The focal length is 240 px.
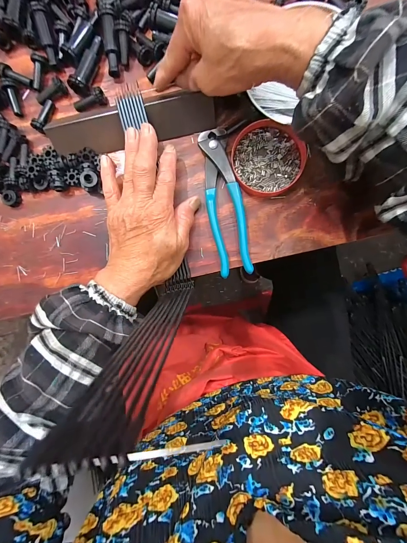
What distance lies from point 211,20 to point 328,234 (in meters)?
0.221

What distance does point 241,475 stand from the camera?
0.539ft

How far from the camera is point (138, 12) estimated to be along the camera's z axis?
282 millimetres

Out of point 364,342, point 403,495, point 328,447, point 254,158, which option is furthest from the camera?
point 364,342

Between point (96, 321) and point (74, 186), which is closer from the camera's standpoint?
point (96, 321)

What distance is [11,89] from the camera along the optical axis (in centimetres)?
29.8

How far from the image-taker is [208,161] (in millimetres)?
281

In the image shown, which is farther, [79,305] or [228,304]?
[228,304]

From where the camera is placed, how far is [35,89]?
11.70 inches

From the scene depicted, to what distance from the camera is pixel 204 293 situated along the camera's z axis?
1.075 metres

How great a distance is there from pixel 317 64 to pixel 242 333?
1.485ft

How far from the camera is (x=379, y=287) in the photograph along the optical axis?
90.2cm

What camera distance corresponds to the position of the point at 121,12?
0.918 feet

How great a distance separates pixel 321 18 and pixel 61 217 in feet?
1.010

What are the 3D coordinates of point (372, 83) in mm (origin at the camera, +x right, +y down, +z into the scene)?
(108, -120, 157)

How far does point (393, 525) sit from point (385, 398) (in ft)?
0.261

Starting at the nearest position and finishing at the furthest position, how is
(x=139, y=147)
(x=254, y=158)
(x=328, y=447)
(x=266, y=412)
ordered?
1. (x=328, y=447)
2. (x=266, y=412)
3. (x=139, y=147)
4. (x=254, y=158)

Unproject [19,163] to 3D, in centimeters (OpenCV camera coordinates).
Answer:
(-22.1, -13.0, 29.5)

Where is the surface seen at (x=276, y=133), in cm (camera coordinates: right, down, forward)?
(8.3, -15.7, 27.8)

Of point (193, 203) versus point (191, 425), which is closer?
point (191, 425)

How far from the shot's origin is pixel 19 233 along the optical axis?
305 millimetres

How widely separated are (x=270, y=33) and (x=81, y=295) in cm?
26.0

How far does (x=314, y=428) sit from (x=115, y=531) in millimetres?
145
